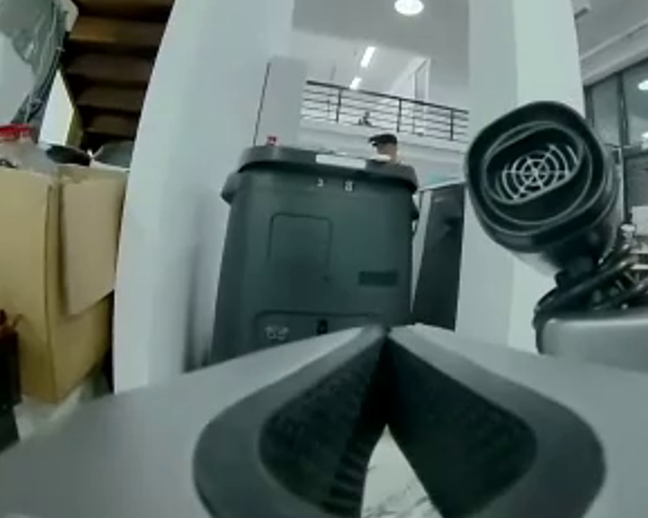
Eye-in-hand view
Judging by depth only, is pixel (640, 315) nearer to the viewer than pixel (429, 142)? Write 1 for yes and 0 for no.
1
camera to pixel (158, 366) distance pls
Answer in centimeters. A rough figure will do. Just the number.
88
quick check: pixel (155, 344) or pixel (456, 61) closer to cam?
pixel (155, 344)
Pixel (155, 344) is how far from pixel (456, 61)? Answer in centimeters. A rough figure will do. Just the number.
699
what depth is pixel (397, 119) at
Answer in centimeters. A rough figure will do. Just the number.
604
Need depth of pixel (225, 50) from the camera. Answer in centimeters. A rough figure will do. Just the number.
98
